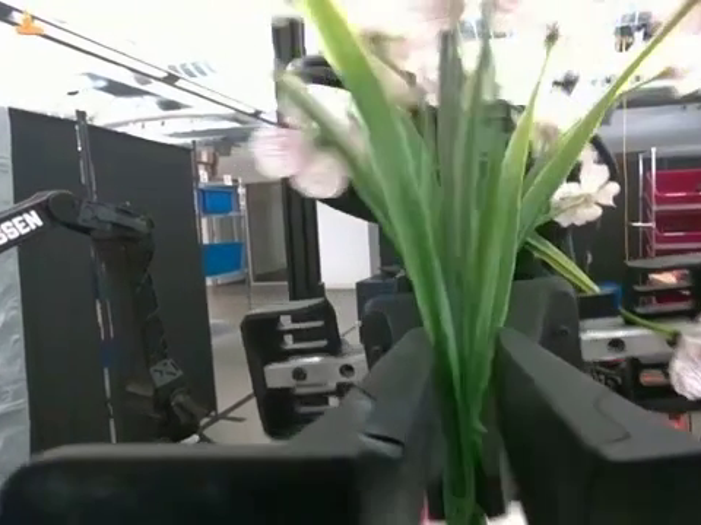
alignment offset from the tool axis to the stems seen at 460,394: Left by 0.1 in and down by 0.3 in.
